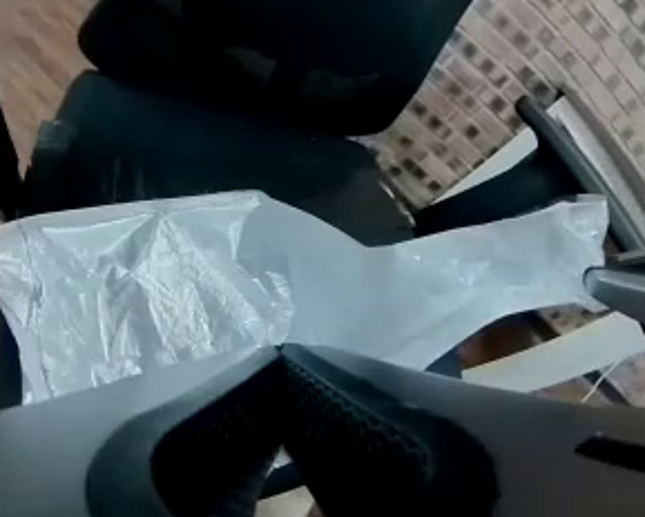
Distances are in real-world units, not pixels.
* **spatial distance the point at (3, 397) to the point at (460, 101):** 1154 millimetres.
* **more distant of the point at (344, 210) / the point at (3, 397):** The point at (344, 210).
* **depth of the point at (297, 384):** 101 millimetres.
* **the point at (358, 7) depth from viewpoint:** 335 millimetres.
